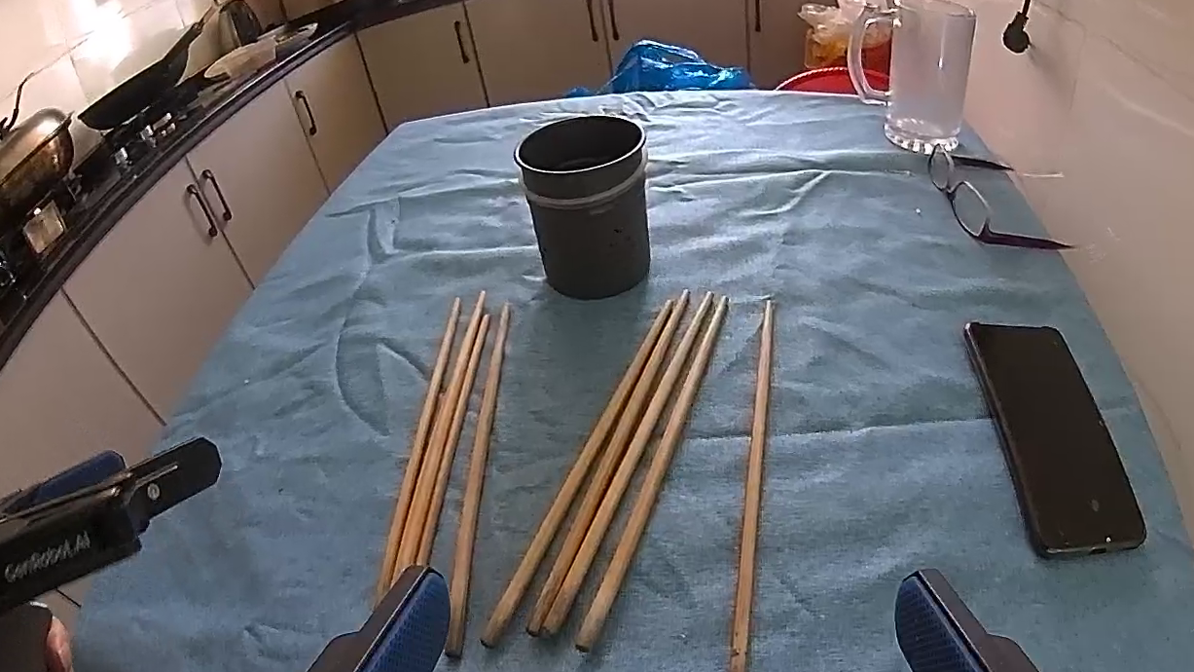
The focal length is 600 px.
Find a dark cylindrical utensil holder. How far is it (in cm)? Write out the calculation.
Location: (585, 211)
Opposite edges: (529, 209), (646, 205)
Apparent size = sqrt((646 - 529)**2 + (209 - 205)**2) = 117 px
Real size ~ 7.2 cm
Depth = focal length * real size / apparent size = 600 * 7.2 / 117 = 36.9 cm
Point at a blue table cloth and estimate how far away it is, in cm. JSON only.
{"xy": [838, 356], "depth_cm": 34.3}
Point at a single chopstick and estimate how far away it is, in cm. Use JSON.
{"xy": [754, 472], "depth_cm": 28.8}
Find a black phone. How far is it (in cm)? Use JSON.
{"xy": [1054, 435], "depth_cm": 28.2}
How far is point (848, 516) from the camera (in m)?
0.273
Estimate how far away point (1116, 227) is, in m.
0.463
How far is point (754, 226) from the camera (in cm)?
43.6
